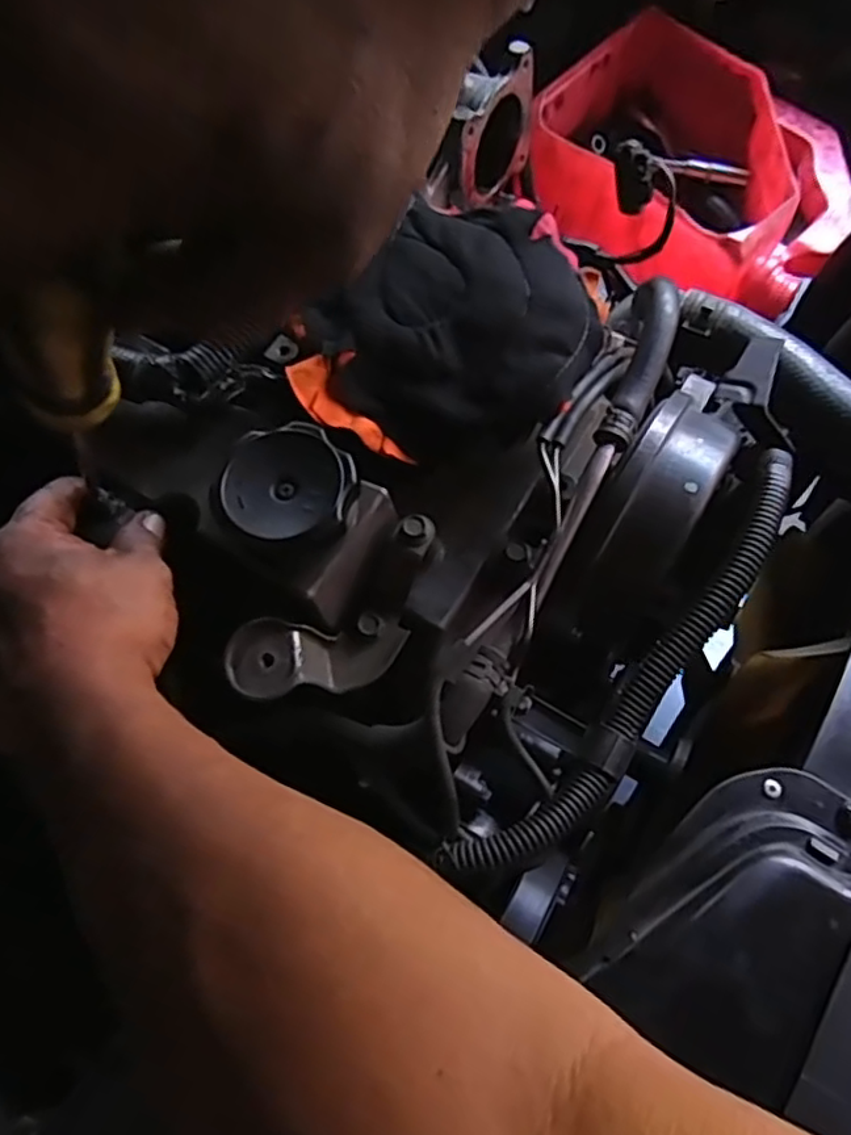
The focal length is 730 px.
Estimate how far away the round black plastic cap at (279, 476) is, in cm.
34.0
